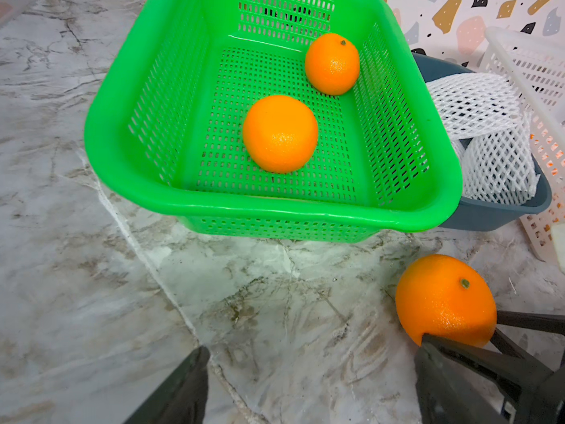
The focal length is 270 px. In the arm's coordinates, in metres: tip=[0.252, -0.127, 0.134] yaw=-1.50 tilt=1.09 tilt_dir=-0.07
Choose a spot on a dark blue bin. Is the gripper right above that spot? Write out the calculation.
Dark blue bin: at (477, 221)
Going straight down, the gripper lands at: (265, 383)
Offset right in the picture ≈ 0.206 m
Offset up in the picture ≈ 0.137 m
Picture right, in the arm's axes = (cos(yaw), sin(yaw)) = (cos(-1.50), sin(-1.50)) = (0.071, -0.997)
Picture up, in the arm's axes = (-sin(yaw), cos(yaw)) = (0.997, 0.071)
Move = offset right × picture right + offset up × picture up = 0.206 × (0.071, -0.997) + 0.137 × (0.997, 0.071) = (0.151, -0.196) m
New position = tip + move = (0.252, -0.127) + (0.151, -0.196) = (0.403, -0.323) m
Distance to move = √(0.151² + (-0.196)²) = 0.247 m
Lined up (within 0.02 m)? 0.247 ≥ 0.02, so no
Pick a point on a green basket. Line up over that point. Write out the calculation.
Green basket: at (230, 21)
Going straight down, the gripper lands at: (265, 383)
Offset right in the picture ≈ -0.087 m
Offset up in the picture ≈ 0.392 m
Picture right, in the arm's axes = (cos(yaw), sin(yaw)) = (cos(-1.50), sin(-1.50)) = (0.071, -0.997)
Picture up, in the arm's axes = (-sin(yaw), cos(yaw)) = (0.997, 0.071)
Move = offset right × picture right + offset up × picture up = -0.087 × (0.071, -0.997) + 0.392 × (0.997, 0.071) = (0.385, 0.115) m
New position = tip + move = (0.252, -0.127) + (0.385, 0.115) = (0.637, -0.012) m
Distance to move = √(0.385² + 0.115²) = 0.402 m
Lined up before moving (within 0.02 m)? 0.402 ≥ 0.02, so no
